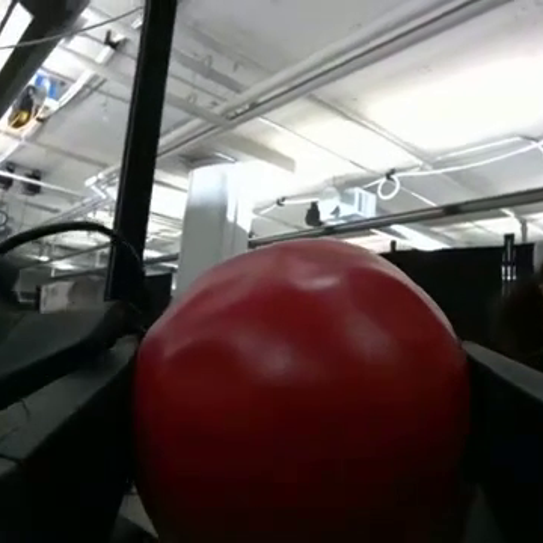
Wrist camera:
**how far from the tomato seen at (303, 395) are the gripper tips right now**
3.2 cm

